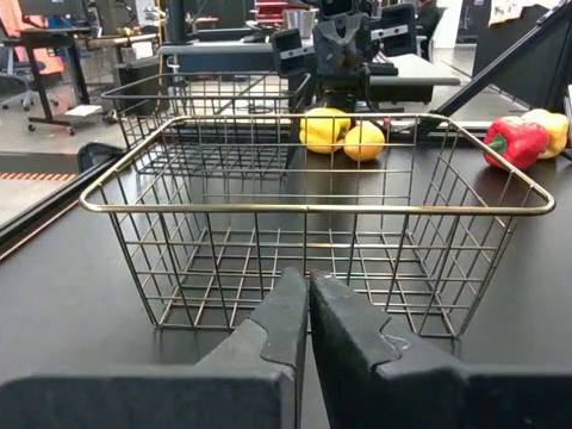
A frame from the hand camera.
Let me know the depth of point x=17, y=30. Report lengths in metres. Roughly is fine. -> 3.97 metres
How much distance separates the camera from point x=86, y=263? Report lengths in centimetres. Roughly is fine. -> 38 centimetres
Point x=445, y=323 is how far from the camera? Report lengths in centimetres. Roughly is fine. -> 31 centimetres
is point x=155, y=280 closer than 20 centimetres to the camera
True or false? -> False
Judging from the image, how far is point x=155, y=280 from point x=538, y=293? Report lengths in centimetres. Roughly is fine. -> 34 centimetres
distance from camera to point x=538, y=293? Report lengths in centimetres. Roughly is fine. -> 34 centimetres
